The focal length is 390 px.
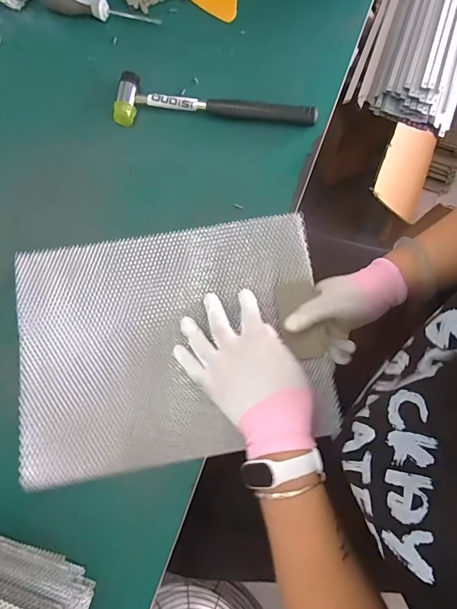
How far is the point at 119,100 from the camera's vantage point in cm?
48.3

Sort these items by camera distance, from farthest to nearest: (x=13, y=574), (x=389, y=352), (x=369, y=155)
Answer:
(x=369, y=155)
(x=389, y=352)
(x=13, y=574)

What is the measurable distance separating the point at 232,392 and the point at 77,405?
0.17 m

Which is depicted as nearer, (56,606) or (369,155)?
(56,606)

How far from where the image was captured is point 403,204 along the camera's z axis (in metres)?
0.80

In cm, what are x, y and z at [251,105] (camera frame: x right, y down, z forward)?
(2.8, -23.8, 47.1)

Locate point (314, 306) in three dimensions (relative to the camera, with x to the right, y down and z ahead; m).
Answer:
(0.092, 0.002, 0.413)

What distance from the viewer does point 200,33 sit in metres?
0.52

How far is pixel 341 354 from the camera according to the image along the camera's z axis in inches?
17.21

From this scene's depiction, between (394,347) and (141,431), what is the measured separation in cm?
35.7

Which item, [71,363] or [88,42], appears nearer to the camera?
[71,363]

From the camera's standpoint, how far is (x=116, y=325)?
0.45 meters

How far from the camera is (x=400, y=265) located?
420 mm

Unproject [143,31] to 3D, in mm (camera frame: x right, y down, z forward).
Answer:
(-110, -354, 517)

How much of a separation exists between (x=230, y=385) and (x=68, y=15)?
0.52 meters

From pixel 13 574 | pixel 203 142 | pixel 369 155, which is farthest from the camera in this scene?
pixel 369 155

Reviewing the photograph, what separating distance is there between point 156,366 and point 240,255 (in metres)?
0.16

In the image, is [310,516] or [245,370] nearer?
[310,516]

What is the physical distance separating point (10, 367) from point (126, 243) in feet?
0.72

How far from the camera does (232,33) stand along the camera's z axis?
514 millimetres

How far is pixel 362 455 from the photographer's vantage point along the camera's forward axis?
0.997ft

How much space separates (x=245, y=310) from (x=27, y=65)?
43.9cm

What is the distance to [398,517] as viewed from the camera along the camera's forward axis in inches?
9.98
